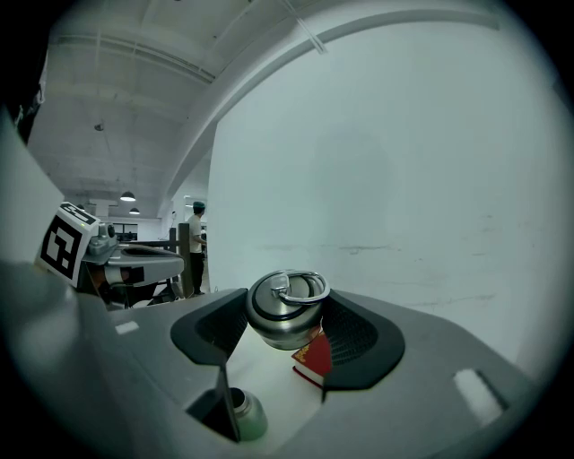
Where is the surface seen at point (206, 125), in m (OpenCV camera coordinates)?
(-0.770, -0.955, 1.007)

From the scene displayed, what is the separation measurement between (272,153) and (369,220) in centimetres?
45.3

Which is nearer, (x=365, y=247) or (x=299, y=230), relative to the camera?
(x=365, y=247)

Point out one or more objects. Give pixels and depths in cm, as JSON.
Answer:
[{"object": "lid", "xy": [285, 314], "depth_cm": 7.5}]

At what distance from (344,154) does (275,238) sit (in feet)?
1.21

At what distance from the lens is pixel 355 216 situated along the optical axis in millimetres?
338

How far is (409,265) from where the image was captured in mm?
251

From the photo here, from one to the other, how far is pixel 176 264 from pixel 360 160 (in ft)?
1.48

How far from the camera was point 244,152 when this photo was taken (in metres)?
0.65

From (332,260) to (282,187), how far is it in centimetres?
30.7

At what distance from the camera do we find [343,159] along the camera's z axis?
355 millimetres

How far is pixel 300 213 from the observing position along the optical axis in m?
0.44

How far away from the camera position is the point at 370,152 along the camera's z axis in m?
0.31

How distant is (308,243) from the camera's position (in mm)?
421

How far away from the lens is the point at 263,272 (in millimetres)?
545

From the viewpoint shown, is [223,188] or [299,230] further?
[223,188]

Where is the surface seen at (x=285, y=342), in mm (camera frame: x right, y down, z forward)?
(-1, 77, 73)

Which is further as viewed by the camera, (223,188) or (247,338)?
(223,188)
